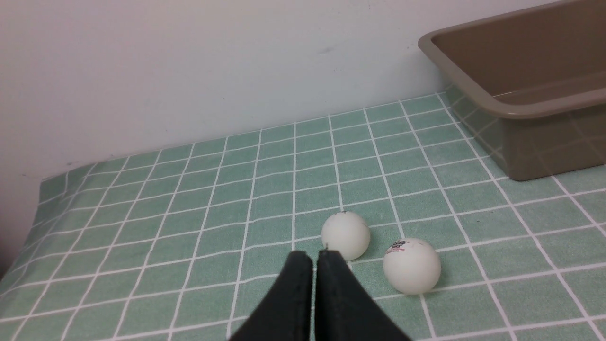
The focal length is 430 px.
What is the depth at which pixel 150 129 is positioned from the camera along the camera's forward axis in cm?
55.0

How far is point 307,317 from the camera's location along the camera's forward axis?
0.087 m

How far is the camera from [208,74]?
0.516m

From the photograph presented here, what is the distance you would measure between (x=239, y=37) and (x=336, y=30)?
0.112 metres

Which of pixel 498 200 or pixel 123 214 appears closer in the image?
pixel 498 200

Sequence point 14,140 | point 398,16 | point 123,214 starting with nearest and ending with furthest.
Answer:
point 123,214
point 398,16
point 14,140

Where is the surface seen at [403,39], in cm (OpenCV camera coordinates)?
(11.7, -16.2, 50.9)

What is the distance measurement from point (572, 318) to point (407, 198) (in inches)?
6.27

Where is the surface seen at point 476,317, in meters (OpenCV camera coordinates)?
(0.111, 0.092, 0.279)

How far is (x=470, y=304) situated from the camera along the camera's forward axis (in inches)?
11.34

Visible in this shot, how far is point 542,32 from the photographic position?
1.563ft

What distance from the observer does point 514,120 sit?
1.104ft

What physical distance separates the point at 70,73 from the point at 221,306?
0.355 m

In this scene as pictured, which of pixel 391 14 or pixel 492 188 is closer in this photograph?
pixel 492 188

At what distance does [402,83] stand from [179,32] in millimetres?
276

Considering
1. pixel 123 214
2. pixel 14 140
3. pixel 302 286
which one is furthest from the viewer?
pixel 14 140

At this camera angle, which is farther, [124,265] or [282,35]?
[282,35]

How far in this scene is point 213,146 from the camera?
543 mm

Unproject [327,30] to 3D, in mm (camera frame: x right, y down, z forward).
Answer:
(27, -169, 497)

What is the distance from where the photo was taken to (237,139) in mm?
548

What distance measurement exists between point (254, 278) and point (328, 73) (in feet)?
0.938

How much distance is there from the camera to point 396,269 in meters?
0.290

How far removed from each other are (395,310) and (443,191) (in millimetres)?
140
